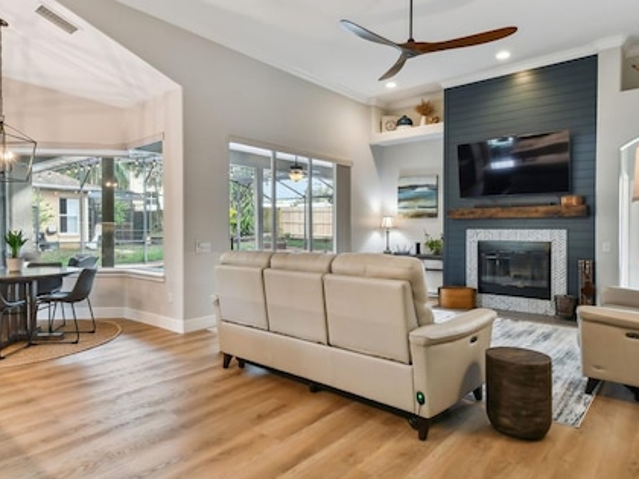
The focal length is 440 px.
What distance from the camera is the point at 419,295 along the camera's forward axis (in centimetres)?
285

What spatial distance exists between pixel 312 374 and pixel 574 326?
414 centimetres

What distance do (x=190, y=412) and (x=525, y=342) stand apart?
12.1 feet

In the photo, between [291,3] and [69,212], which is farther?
[69,212]

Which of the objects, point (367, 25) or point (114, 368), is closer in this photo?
point (114, 368)

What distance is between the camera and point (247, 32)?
212 inches

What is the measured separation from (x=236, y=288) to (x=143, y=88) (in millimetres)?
3241

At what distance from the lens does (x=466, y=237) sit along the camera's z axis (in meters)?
7.22

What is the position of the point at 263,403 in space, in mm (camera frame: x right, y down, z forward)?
(-407, 1189, 3243)

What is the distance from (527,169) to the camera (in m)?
6.52

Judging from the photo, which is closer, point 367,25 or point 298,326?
point 298,326

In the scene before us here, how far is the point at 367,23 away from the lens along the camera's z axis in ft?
16.9

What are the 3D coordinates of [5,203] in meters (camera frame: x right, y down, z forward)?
(-4.39, -0.52, 6.07)

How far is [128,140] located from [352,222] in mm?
4020

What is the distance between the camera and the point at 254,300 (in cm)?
373

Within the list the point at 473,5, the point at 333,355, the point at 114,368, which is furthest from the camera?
the point at 473,5

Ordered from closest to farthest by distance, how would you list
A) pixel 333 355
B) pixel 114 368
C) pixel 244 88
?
pixel 333 355 < pixel 114 368 < pixel 244 88

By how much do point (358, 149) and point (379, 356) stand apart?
5.89 metres

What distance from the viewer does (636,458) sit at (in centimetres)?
253

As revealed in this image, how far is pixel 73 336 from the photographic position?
203 inches

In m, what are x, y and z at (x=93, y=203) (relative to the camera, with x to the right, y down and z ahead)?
(-3.36, -0.55, 6.49)

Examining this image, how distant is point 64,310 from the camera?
19.6 feet

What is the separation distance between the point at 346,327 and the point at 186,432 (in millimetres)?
1215
